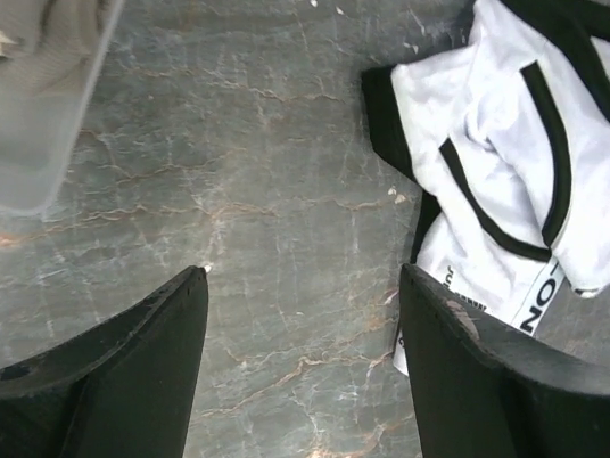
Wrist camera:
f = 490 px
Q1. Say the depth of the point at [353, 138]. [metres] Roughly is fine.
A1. 0.25 m

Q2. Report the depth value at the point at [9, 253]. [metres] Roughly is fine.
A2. 0.20 m

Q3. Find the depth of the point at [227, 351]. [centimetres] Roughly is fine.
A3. 25 cm

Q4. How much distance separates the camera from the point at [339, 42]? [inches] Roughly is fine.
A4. 9 in

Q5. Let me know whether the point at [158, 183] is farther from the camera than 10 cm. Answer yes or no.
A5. yes

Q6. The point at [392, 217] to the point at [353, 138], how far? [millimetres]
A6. 51 mm

